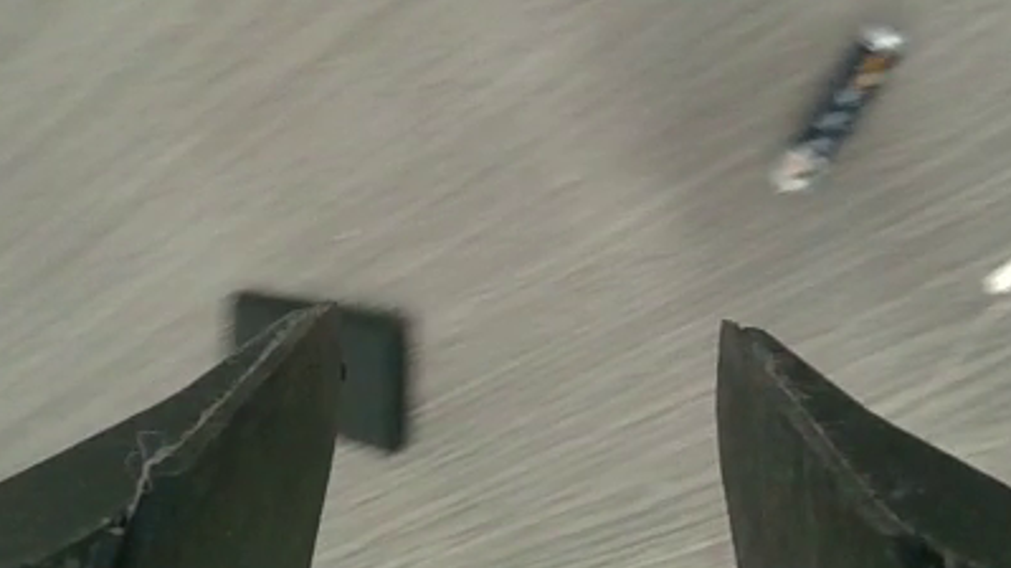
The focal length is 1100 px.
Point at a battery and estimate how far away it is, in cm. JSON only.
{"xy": [872, 57], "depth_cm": 24.3}
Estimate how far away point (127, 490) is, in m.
0.086
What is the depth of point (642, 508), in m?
0.292
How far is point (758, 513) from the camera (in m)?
0.120
